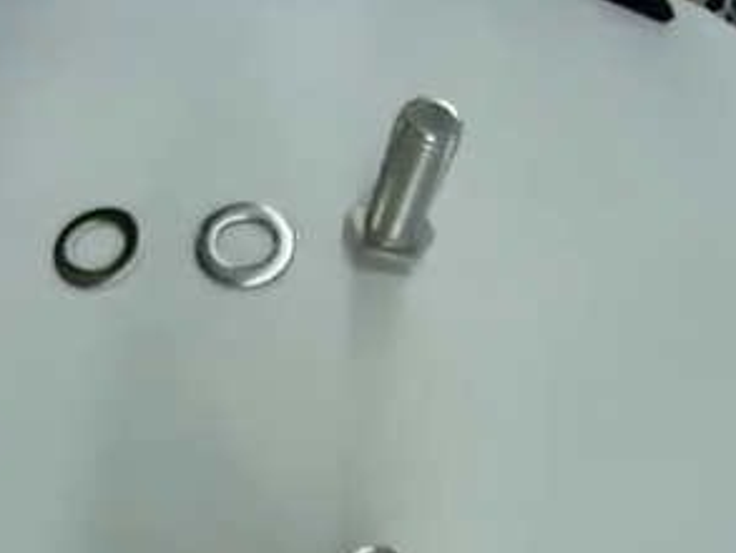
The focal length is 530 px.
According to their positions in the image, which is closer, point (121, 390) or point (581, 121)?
point (121, 390)

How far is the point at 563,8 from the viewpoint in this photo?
0.342 m

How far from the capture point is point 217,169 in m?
0.206

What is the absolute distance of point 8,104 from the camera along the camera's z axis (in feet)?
0.698

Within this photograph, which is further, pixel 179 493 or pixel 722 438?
pixel 722 438

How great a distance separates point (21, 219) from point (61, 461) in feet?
0.334

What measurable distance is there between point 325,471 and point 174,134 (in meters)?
0.152

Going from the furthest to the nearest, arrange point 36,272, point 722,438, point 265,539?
point 722,438, point 36,272, point 265,539

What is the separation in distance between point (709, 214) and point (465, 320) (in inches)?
7.31

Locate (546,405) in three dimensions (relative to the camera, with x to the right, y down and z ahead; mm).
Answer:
(65, 44, 182)

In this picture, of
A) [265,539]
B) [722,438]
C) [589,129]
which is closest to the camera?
[265,539]

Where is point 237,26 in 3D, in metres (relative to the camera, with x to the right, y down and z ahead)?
(-0.064, -0.138, 0.258)

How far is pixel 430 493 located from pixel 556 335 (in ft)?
0.265

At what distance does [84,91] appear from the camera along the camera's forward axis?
22.1cm

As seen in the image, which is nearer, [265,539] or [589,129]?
[265,539]

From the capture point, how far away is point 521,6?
0.326 m

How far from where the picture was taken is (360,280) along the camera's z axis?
192 millimetres

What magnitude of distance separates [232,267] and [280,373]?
0.042 meters

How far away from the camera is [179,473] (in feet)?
0.483

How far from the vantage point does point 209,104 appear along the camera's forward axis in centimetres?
22.4

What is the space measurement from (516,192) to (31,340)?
0.666 feet

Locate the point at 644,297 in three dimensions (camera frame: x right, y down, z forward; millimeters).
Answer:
(124, 3, 218)

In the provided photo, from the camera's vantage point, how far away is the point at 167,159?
0.673 feet
